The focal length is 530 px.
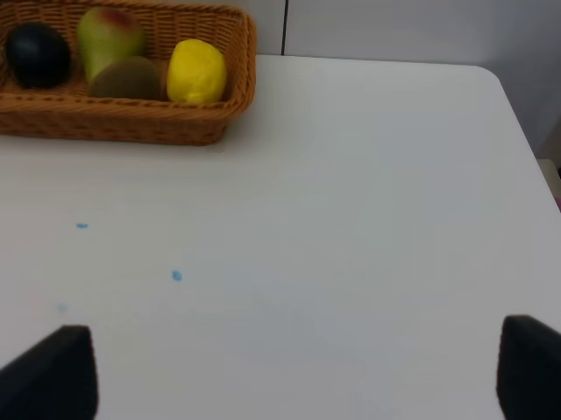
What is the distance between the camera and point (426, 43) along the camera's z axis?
0.66 meters

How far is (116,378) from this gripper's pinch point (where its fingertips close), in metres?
0.30

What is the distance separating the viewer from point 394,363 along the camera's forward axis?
40.3cm

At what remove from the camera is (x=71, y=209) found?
18.96 inches

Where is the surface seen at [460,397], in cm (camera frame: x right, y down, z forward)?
(13.3, 13.4, 38.9)

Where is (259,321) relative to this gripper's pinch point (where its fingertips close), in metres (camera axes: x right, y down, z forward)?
(-0.020, 0.055, 0.299)

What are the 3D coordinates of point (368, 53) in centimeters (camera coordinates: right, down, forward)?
(11.4, -20.2, 67.2)

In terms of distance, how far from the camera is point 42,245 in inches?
17.84

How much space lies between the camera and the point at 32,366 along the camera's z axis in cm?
9.7

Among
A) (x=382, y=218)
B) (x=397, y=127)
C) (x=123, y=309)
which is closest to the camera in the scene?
(x=123, y=309)

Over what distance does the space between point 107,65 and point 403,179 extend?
32.4 centimetres

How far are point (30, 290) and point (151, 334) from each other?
10.7cm

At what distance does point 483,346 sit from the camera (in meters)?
0.42

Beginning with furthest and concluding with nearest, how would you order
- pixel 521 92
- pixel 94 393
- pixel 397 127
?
1. pixel 521 92
2. pixel 397 127
3. pixel 94 393

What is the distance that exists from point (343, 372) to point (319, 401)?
29mm

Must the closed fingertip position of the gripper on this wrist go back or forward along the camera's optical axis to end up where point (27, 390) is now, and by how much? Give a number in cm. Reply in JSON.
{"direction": "back", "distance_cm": 2.8}

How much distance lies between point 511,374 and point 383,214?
0.40 meters

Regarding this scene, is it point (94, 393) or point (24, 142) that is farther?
point (24, 142)

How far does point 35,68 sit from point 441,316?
1.500 ft

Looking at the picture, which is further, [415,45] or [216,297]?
[415,45]

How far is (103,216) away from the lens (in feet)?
1.57

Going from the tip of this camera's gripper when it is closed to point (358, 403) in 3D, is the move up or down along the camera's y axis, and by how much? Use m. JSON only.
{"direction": "down", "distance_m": 0.105}

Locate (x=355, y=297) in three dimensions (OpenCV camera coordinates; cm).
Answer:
(6.4, 7.0, 44.0)

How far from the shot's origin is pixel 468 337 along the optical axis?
1.388 ft

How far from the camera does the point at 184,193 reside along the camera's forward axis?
0.50 meters

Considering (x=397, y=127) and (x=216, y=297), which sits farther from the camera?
(x=397, y=127)

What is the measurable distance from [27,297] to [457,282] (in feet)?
1.16
